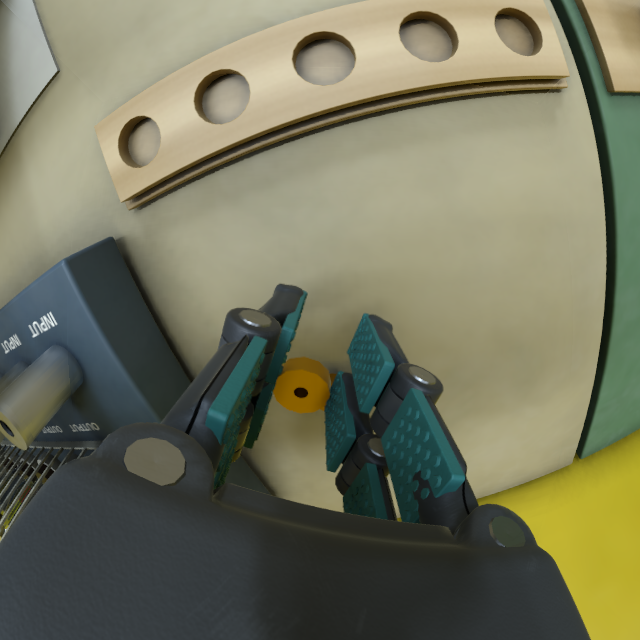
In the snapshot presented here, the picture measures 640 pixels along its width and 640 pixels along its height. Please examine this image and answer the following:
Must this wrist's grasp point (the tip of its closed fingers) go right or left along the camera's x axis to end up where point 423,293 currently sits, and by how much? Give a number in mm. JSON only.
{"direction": "right", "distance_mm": 61}

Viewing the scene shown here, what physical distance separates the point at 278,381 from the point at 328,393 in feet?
0.08

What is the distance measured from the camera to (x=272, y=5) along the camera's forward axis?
0.11m

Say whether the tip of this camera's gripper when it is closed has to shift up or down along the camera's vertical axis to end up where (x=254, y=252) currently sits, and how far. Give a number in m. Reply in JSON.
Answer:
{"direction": "up", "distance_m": 0.058}

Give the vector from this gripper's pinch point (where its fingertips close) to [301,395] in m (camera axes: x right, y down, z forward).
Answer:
(-0.007, 0.015, 0.022)

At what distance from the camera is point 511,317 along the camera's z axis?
7.11 inches

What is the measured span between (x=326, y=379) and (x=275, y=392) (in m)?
0.03

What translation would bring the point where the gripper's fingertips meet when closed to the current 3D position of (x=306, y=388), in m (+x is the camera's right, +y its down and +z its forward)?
(-0.004, 0.011, 0.017)

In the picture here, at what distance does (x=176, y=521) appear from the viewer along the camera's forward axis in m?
0.03

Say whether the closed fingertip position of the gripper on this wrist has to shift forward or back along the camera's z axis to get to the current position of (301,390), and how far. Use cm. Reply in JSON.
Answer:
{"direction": "forward", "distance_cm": 2.5}

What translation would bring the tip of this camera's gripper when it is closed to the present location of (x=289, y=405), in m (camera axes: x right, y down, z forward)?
(-0.013, 0.021, 0.023)

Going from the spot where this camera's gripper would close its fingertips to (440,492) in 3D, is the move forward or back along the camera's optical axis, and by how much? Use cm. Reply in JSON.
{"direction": "back", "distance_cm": 7.3}

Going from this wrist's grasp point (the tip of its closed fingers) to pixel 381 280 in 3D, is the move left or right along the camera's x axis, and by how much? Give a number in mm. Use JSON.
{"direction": "right", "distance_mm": 36}

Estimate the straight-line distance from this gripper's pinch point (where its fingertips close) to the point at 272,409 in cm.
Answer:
11.6

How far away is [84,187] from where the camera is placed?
0.16 m

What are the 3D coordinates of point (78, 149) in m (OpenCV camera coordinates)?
(-0.155, -0.109, 0.145)

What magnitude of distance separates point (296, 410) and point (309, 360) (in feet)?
0.09

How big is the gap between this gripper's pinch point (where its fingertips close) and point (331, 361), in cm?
7.8

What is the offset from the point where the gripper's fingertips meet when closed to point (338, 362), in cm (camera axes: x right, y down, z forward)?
(1.4, 0.7, 7.7)

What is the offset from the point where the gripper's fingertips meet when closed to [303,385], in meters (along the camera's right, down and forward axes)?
(-0.005, 0.009, 0.016)
